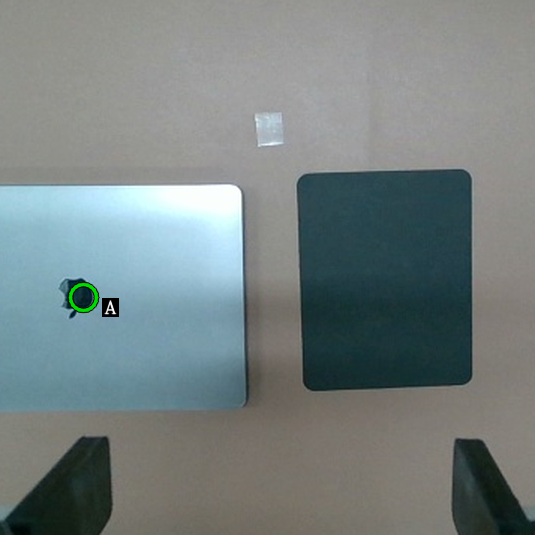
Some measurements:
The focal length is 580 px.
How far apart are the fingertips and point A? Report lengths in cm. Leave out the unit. 42.2
